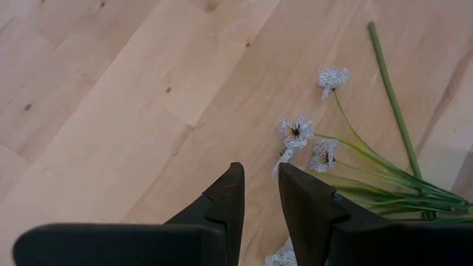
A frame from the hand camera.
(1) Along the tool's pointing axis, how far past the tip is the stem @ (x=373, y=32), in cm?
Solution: 17cm
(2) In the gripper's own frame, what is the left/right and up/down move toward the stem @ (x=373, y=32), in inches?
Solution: right by 5in, up by 3in
